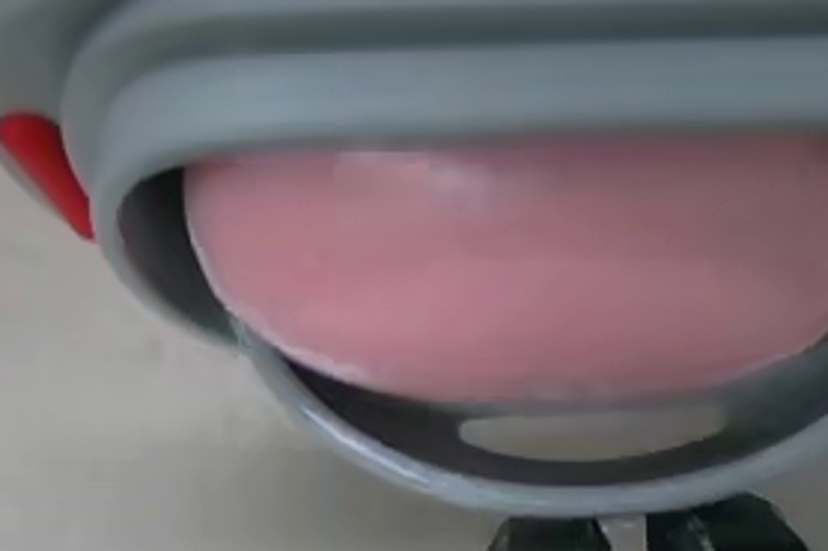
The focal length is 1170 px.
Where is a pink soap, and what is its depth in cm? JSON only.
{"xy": [561, 269], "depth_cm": 6.5}
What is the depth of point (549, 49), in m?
0.06
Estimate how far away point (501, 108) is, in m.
0.06
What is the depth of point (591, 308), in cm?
6.6
